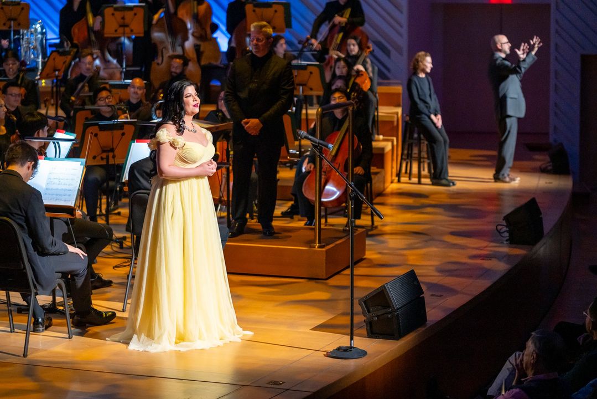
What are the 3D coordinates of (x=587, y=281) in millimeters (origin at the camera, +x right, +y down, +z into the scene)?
(2573, 732, 16062)

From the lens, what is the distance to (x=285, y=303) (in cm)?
1059

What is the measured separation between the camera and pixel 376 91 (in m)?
20.3

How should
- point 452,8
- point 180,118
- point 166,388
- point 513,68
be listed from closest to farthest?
point 166,388 < point 180,118 < point 513,68 < point 452,8

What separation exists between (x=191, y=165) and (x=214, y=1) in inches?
715

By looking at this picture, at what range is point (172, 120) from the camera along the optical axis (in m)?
8.73

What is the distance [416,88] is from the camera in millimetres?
18656

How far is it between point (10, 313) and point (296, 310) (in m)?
1.80

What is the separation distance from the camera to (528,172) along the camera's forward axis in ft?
69.8

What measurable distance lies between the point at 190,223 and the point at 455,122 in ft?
72.4

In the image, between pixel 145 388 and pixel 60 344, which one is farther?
pixel 60 344

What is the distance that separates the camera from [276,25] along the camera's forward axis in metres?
20.8

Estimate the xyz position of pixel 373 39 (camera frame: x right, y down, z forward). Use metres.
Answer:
(1.04, -2.21, 24.94)

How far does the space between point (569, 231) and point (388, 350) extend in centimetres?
957

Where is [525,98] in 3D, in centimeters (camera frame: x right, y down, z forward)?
(374, -166, 2962)

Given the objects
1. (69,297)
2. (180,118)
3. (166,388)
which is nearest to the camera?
(166,388)

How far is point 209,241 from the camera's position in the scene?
8.84m

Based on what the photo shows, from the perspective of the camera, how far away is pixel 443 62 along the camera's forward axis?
3042 centimetres

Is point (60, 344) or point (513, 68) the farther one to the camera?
point (513, 68)

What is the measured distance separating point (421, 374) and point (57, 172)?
226 cm

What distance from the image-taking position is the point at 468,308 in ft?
34.3

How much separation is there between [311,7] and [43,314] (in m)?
16.5

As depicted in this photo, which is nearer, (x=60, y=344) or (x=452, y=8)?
(x=60, y=344)
